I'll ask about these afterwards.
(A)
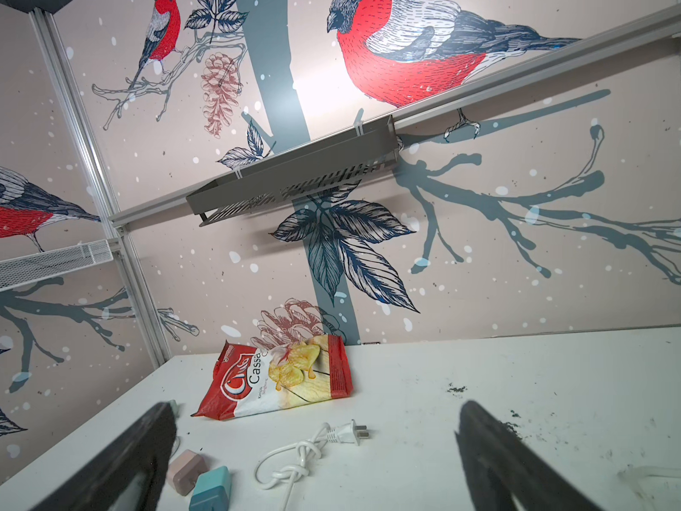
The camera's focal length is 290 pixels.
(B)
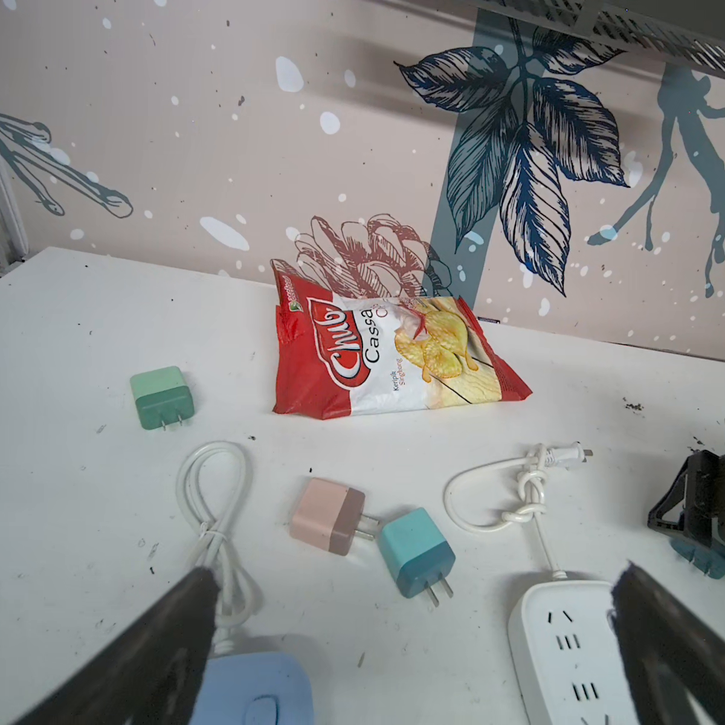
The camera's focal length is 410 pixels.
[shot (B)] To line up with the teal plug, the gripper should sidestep left.
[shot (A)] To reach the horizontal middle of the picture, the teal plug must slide right.
